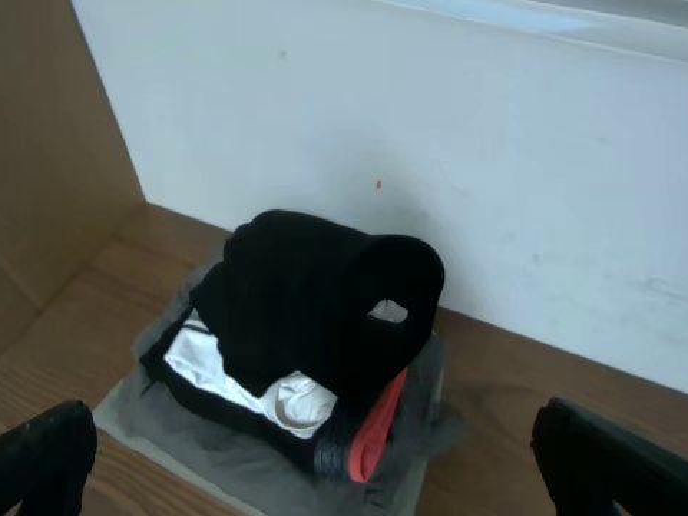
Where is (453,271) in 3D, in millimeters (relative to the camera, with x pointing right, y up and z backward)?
(129, -16, -562)

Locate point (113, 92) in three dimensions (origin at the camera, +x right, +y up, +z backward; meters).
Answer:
(-0.275, 0.198, -0.537)

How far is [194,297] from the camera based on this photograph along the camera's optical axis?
443 mm

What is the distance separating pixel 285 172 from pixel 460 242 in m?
0.214

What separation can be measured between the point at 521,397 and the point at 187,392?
1.215 feet

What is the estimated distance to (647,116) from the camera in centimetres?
36.1

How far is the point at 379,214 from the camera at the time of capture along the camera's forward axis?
0.537 metres

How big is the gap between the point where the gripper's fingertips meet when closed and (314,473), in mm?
358

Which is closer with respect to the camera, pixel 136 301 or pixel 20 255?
pixel 20 255

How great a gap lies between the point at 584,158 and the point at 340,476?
0.344 m

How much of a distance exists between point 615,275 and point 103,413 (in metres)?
0.551

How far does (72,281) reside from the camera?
60.0 cm

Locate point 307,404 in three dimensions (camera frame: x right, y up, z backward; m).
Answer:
(-0.034, -0.135, -0.426)

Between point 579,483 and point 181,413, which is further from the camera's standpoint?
point 181,413

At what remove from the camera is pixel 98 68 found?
1.693ft

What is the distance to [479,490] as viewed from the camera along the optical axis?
1.568ft

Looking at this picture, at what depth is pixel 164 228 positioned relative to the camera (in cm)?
66.9

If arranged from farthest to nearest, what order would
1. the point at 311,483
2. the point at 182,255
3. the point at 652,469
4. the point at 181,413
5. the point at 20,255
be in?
the point at 182,255
the point at 20,255
the point at 181,413
the point at 311,483
the point at 652,469

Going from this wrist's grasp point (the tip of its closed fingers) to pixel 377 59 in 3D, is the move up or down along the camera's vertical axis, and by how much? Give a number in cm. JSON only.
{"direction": "up", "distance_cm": 20.3}

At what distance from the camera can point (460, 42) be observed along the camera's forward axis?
14.38 inches

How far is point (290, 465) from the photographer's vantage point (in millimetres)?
421

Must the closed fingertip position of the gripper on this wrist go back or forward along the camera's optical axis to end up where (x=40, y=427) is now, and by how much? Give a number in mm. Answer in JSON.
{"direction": "back", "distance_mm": 20}

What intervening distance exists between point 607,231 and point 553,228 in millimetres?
45

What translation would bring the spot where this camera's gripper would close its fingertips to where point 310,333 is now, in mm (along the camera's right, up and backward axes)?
(-25, -35, -331)

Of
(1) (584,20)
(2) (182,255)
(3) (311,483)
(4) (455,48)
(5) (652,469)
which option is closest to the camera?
(5) (652,469)

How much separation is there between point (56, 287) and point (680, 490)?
660 mm

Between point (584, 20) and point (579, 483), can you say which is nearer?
point (579, 483)
